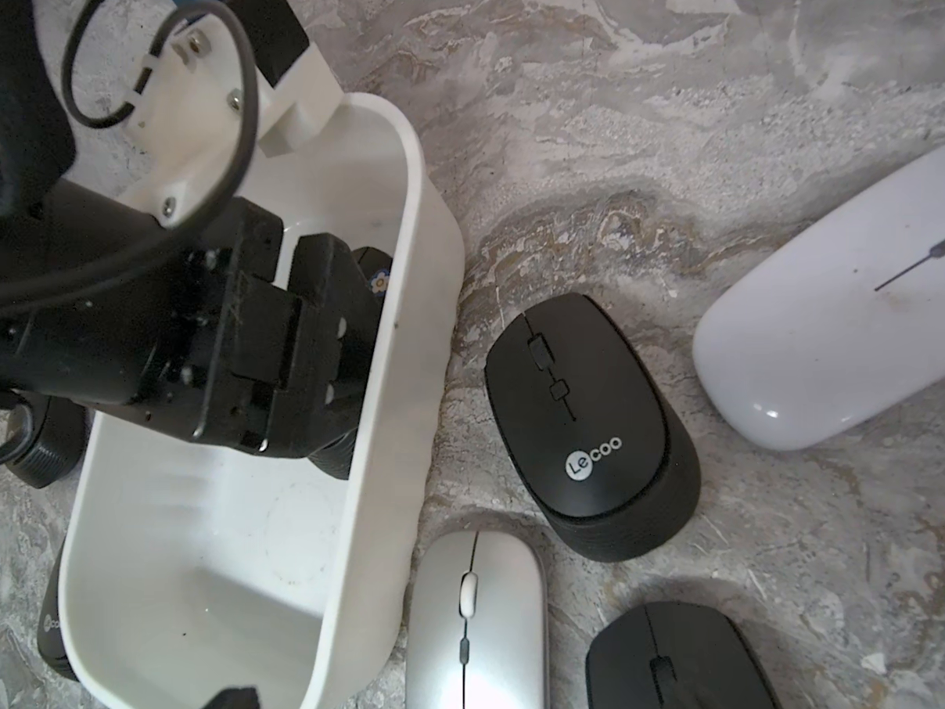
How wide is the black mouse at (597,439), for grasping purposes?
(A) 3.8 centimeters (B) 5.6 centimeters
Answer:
B
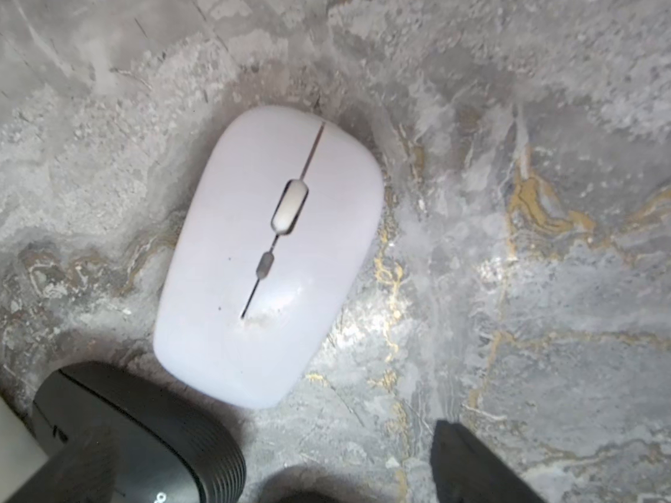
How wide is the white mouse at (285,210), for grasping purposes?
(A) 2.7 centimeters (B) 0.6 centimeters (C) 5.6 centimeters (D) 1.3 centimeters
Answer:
C
